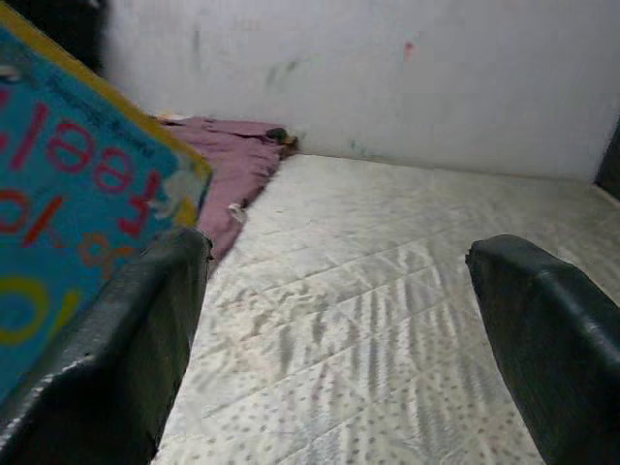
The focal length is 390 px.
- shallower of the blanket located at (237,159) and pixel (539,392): Pixel (539,392).
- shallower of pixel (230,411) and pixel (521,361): Pixel (521,361).
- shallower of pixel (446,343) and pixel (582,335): Pixel (582,335).
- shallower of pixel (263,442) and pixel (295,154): Pixel (263,442).
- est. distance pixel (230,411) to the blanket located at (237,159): 863 mm.
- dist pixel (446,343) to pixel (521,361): 601 mm.
